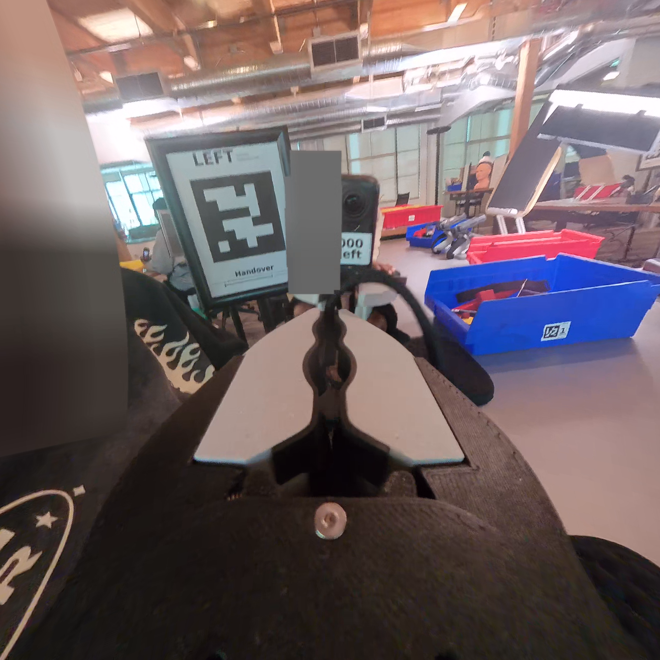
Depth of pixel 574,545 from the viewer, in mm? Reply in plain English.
Pixel 574,545 sits 205 mm from the camera.
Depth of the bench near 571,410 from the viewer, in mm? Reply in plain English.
The bench near 571,410 sits 340 mm from the camera.
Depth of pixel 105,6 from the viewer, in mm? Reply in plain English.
Pixel 105,6 sits 3120 mm from the camera.
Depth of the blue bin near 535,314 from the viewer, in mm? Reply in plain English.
The blue bin near 535,314 sits 426 mm from the camera.
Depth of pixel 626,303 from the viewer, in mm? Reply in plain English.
Pixel 626,303 sits 425 mm from the camera.
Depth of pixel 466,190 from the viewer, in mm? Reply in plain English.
Pixel 466,190 sits 3867 mm from the camera.
